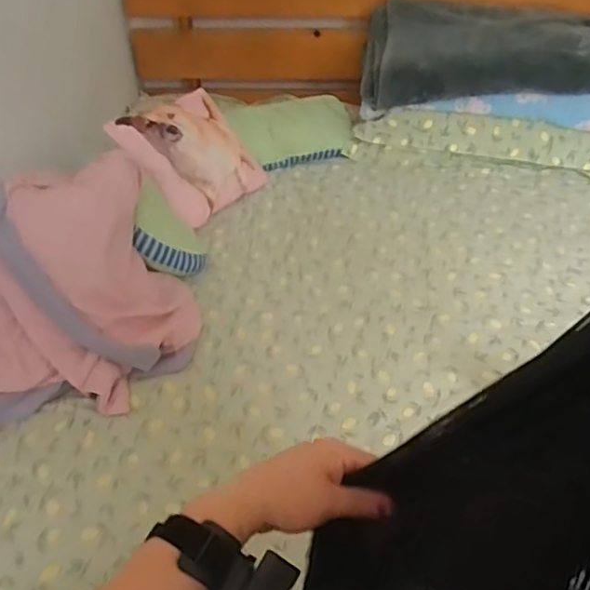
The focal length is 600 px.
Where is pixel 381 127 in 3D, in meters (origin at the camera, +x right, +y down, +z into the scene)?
(0.230, -0.442, 1.630)

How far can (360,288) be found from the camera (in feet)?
4.196

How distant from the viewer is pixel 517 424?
336 millimetres

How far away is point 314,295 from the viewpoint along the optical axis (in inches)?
50.23

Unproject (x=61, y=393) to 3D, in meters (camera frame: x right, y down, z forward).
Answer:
(-0.413, 0.175, 1.075)

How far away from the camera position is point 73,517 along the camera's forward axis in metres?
0.902

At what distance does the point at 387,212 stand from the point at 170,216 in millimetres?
544

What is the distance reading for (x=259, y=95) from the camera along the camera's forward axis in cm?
202.4

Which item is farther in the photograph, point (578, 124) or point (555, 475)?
point (578, 124)

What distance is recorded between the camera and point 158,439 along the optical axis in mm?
999

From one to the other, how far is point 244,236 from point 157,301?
1.068 ft

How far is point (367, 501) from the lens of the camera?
426mm

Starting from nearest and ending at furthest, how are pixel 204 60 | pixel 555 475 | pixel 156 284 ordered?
pixel 555 475 → pixel 156 284 → pixel 204 60

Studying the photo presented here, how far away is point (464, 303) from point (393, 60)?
0.678 metres

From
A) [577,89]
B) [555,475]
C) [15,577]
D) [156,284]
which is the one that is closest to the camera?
[555,475]

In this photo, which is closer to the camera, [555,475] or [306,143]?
[555,475]

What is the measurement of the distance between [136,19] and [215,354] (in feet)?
3.936

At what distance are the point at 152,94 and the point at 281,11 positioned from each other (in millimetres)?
486

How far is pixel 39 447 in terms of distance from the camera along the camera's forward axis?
3.281 feet

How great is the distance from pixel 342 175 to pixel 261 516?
4.290 feet

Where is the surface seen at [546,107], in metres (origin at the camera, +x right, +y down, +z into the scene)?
(0.628, -0.466, 1.520)

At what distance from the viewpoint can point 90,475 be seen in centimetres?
95.4

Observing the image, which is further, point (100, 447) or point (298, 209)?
point (298, 209)
